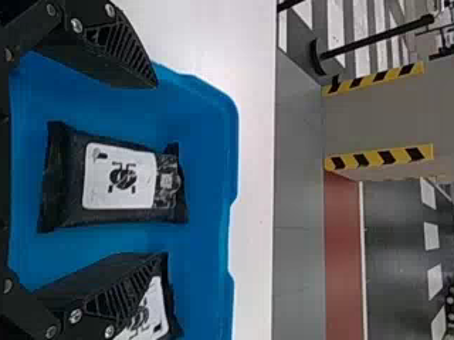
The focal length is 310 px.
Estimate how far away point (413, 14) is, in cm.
713.0
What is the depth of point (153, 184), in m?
0.31
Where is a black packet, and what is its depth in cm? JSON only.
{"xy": [112, 182], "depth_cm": 27.3}
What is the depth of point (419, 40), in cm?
681.5
